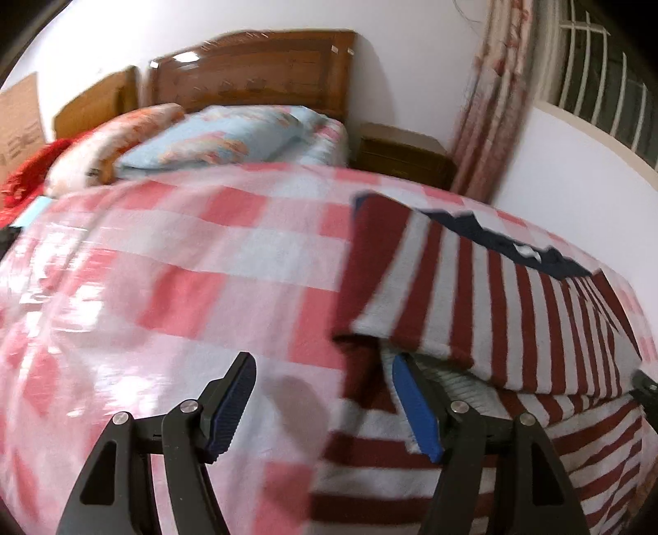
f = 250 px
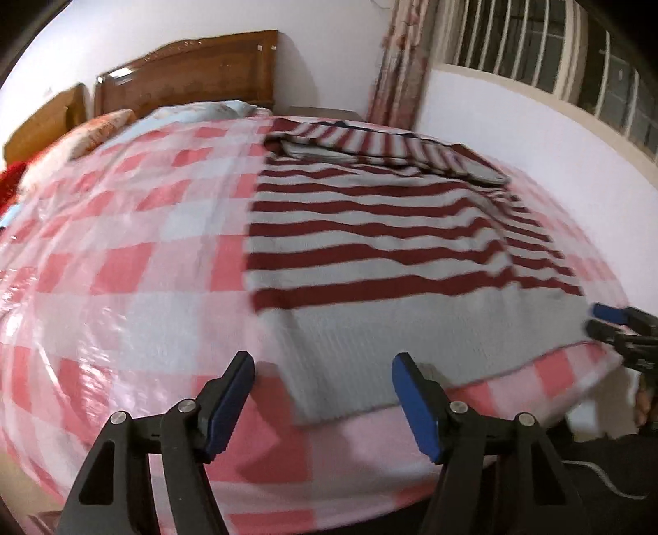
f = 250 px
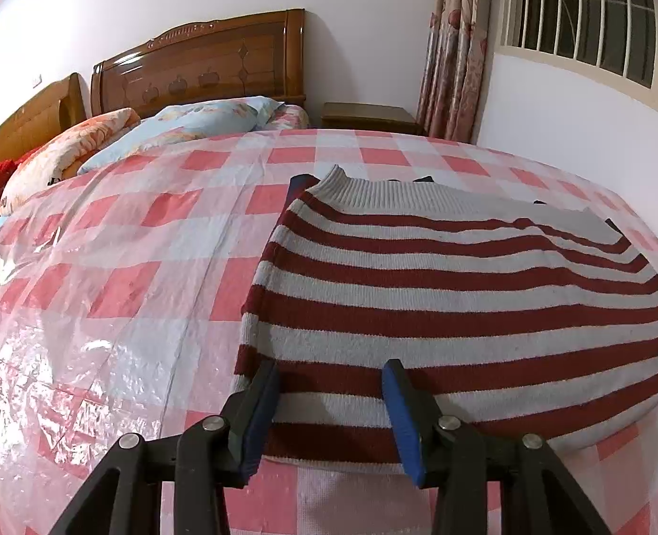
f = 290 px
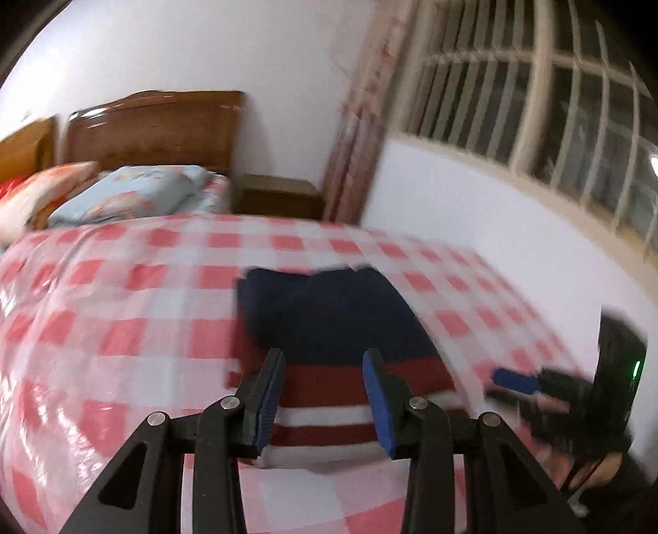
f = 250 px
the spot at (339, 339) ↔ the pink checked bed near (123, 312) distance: 263 mm
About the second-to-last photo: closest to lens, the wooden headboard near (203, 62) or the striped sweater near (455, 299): The striped sweater
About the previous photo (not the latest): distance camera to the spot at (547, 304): 150 mm
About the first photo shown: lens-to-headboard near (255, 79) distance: 1114 mm
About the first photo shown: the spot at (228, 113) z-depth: 810 mm
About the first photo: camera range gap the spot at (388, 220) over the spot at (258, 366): 57 mm
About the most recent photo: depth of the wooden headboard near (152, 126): 1160 mm
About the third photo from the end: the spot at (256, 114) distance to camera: 1208 mm
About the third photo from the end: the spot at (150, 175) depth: 263 mm
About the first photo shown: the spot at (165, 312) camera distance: 161 mm
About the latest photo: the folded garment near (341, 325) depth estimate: 254 mm
